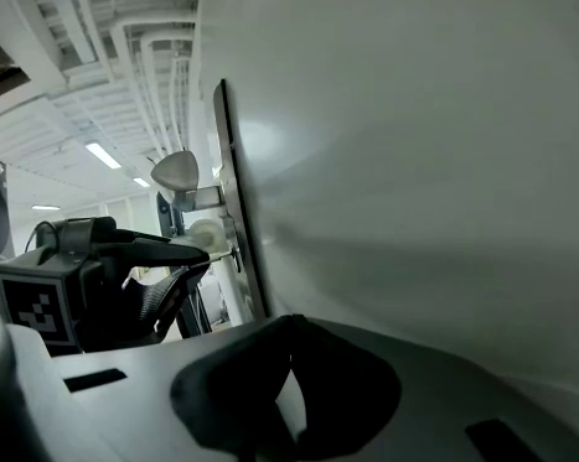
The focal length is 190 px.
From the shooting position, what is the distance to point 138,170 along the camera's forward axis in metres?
3.446

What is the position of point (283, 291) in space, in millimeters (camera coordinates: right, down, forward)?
(-5, 53, 159)

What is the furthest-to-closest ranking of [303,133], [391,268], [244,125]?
[244,125] → [303,133] → [391,268]

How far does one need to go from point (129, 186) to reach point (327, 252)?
6051 mm

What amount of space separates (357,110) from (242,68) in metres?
0.135

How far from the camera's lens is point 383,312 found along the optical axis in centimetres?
7.1

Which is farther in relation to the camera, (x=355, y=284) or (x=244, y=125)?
(x=244, y=125)

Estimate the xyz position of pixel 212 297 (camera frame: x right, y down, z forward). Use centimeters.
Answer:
(-94.7, 83.2, 216.9)

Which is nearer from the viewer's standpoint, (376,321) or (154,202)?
(376,321)

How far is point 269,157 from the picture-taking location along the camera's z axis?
0.403ft

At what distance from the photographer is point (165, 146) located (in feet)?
8.158

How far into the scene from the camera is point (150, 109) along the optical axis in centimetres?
147.5

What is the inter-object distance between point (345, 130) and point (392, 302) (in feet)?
0.231

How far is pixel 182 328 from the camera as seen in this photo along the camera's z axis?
0.565m

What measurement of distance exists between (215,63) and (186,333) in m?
0.739

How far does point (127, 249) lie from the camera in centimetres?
13.9

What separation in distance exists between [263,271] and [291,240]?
0.083 m

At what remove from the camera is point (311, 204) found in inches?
3.79

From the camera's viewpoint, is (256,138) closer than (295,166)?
No

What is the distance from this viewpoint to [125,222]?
449.7cm

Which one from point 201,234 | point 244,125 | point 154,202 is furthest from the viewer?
point 154,202

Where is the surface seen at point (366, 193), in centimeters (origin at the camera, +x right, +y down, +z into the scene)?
(2.9, -1.4, 6.6)

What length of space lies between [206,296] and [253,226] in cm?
228.0
